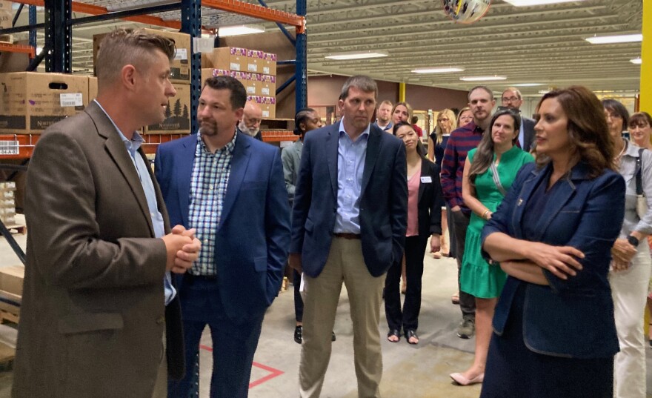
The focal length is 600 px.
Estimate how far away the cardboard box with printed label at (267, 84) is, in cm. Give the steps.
Endpoints: (268, 75), (268, 96)
Real size ≈ 17.4 cm
Size in the image = 96 - 75 = 21 px
Depth = focal length * real size / size in the image = 600 * 17.4 / 21 = 497.1 cm
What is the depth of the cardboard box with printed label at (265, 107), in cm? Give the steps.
Endpoints: (247, 102), (275, 102)
Real size ≈ 22.6 cm
Size in the image = 275 - 247 = 28 px
Depth = focal length * real size / size in the image = 600 * 22.6 / 28 = 484.3 cm
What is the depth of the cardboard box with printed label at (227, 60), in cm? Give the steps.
Endpoints: (202, 57), (246, 60)
Real size ≈ 33.1 cm
Size in the image = sqrt((246 - 202)^2 + (60 - 57)^2) = 44 px
Depth = focal length * real size / size in the image = 600 * 33.1 / 44 = 451.4 cm
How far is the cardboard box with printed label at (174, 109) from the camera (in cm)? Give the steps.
Endpoints: (174, 83), (174, 134)
Real size ≈ 29.0 cm
Size in the image = 134 - 83 = 51 px
Depth = focal length * real size / size in the image = 600 * 29.0 / 51 = 341.2 cm
